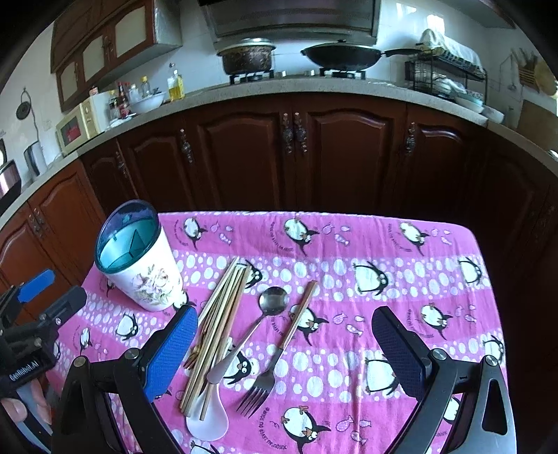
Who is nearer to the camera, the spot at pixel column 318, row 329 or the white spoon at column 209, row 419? white spoon at column 209, row 419
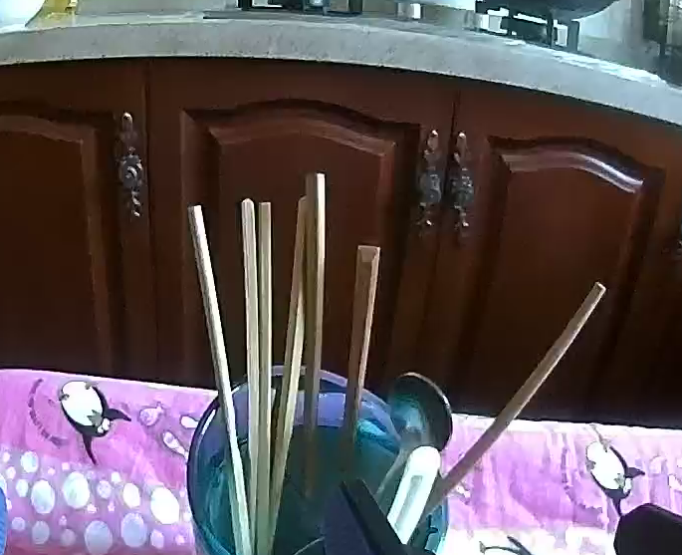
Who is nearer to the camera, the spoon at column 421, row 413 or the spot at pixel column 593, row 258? spoon at column 421, row 413
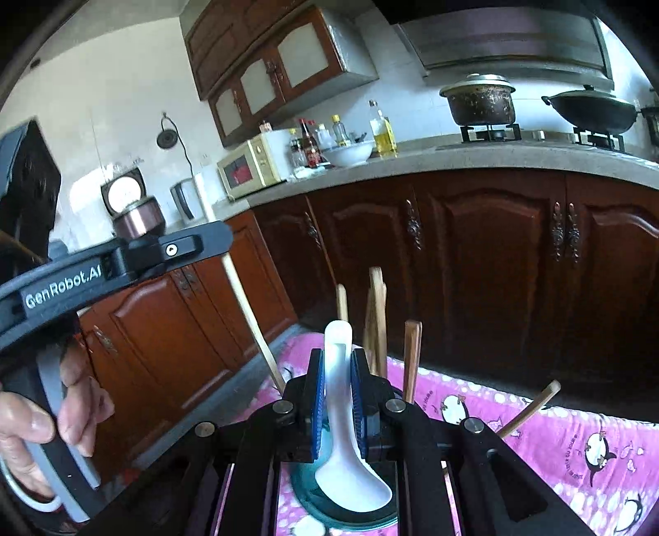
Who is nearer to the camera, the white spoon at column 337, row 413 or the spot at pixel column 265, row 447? spot at pixel column 265, row 447
